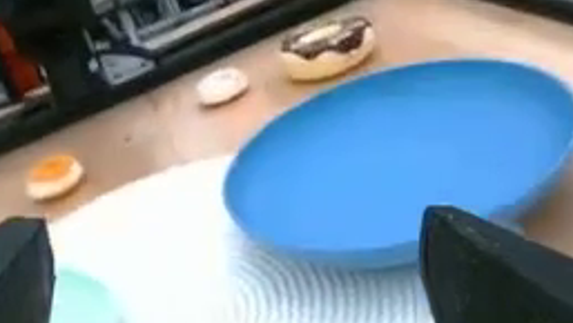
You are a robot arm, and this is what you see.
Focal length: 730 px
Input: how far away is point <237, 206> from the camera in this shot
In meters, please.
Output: 0.424 m.
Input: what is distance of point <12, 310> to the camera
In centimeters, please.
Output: 8.0 cm.
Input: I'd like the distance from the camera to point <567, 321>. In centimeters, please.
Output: 8.0 cm.
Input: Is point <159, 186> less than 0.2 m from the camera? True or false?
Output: False.
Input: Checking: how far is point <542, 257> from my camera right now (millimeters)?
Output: 92 mm.
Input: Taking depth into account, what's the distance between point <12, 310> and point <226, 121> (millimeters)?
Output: 525 mm.
